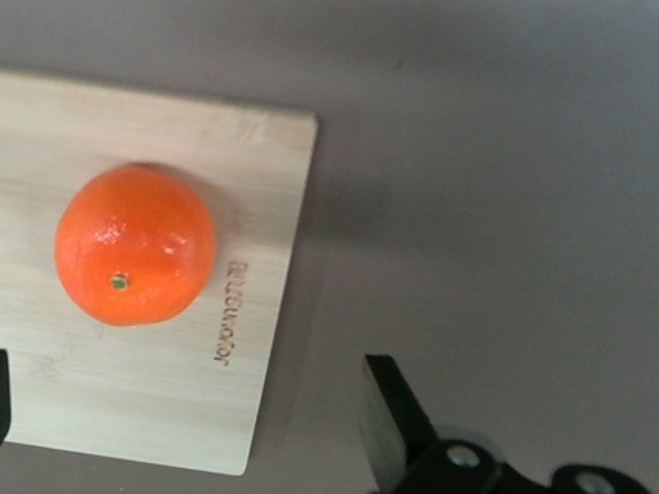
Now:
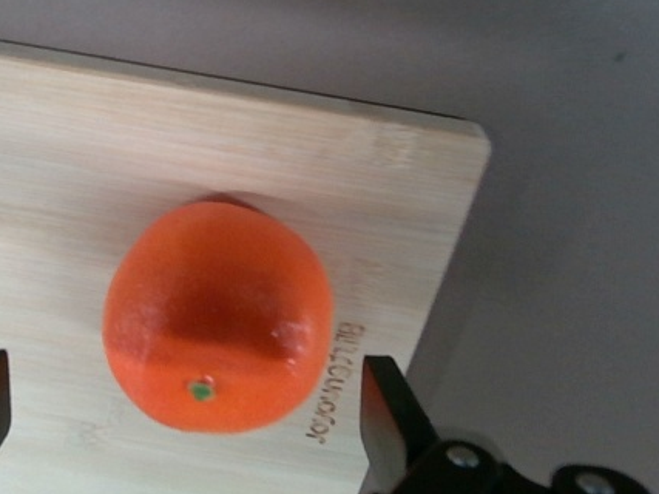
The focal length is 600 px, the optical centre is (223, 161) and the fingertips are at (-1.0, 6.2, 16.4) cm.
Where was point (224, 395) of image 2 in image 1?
[134, 287]
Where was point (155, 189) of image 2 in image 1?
[92, 161]
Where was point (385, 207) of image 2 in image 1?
[251, 170]
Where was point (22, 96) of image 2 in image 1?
[1, 97]
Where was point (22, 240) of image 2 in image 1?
out of view
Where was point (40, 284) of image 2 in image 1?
[12, 240]
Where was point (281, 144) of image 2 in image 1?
[177, 126]
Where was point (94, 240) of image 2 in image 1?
[51, 202]
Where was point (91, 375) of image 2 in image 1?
[49, 314]
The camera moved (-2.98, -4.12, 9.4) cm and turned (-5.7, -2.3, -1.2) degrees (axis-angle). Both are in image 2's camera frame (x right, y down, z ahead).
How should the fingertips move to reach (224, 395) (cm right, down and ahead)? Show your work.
Match in image 1: (134, 287)
Lens distortion: small
Without the rotation = (134, 287) rotated by (5.7, 2.3, 1.2) degrees = (158, 224)
Disparity in y = 224 - 395 = -171 px
Pixels from centre = 224 - 161 = 63 px
Depth = (focal length * move down - pixels from centre * move ahead) / disparity = (600 * (-4.12) - 63 * 9.4) / (-171) = (-2472 - 592.2) / (-171) = -3064.2 / (-171) = 17.9 cm
Right of the camera = (x - centre x) * depth / focal length = (224 - 223) * 17.9 / 600 = 0.0 cm
Down from the camera = (y - centre y) * depth / focal length = (395 - 161) * 17.9 / 600 = 7.0 cm
From the fingertips = (right, down, depth) - fingertips = (0.0, 7.0, 17.9) - (-1.0, 6.2, 16.4) = (1.0, 0.8, 1.5) cm
Between the fingers? maybe
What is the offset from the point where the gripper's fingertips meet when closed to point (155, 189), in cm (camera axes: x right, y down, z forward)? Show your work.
Match in image 1: (92, 161)
Lens distortion: small
Without the rotation = (92, 161) rotated by (5.7, 2.3, 1.2) degrees = (117, 99)
Disparity in y = 99 - 189 = -90 px
Pixels from centre = 99 - 161 = -62 px
Depth = (focal length * move down - pixels from centre * move ahead) / disparity = (600 * (-4.12) - (-62) * 9.4) / (-90) = (-2472 - (-582.8)) / (-90) = -1889.2 / (-90) = 21.0 cm
Right of the camera = (x - centre x) * depth / focal length = (155 - 223) * 21.0 / 600 = -2.4 cm
Down from the camera = (y - centre y) * depth / focal length = (189 - 161) * 21.0 / 600 = 1.0 cm
From the fingertips = (right, down, depth) - fingertips = (-2.4, 1.0, 21.0) - (-1.0, 6.2, 16.4) = (-1.4, -5.2, 4.6) cm
Between the fingers? no
